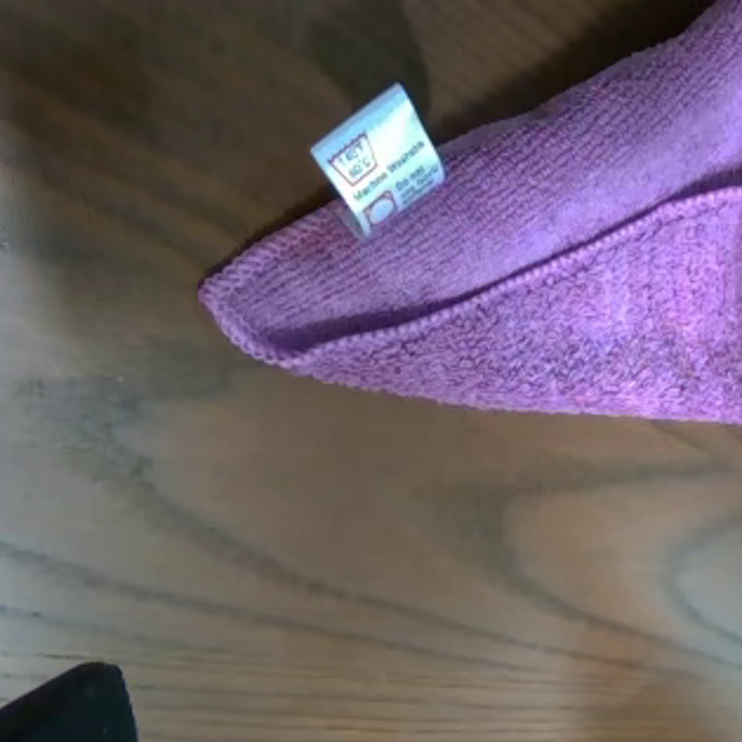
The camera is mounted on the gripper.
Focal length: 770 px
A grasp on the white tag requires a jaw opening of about two centimetres.
